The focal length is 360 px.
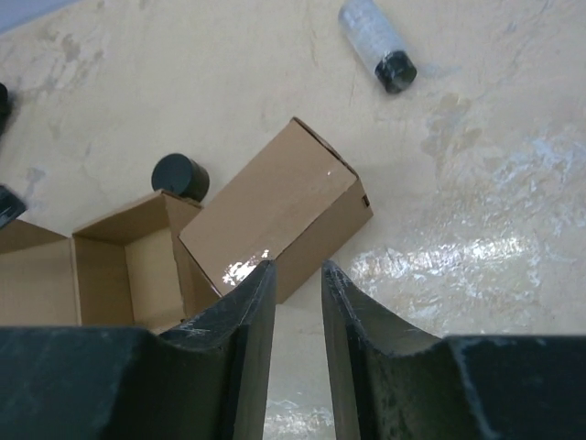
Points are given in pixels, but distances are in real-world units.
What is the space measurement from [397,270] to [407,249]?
0.019m

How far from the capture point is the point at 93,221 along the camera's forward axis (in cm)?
31.0

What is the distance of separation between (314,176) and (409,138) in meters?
0.135

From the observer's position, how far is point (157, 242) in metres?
0.360

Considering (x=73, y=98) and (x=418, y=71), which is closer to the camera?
(x=418, y=71)

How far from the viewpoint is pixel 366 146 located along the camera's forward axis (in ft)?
1.046

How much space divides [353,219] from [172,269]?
189 millimetres

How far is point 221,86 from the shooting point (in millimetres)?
380

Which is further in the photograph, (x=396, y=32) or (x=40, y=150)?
(x=40, y=150)

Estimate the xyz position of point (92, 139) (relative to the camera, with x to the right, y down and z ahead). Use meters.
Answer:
(-0.243, -0.100, 0.418)

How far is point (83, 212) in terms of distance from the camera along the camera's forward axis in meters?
0.398

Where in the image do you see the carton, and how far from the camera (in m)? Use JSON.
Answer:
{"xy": [274, 213], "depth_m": 0.218}

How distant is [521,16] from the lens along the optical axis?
304 millimetres

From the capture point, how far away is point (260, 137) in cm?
35.2

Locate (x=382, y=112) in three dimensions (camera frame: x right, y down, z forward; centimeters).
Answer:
(7.3, -10.1, 32.1)

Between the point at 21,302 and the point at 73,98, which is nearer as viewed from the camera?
the point at 21,302

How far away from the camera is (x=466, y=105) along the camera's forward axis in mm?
301

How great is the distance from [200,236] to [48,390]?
20.3 cm
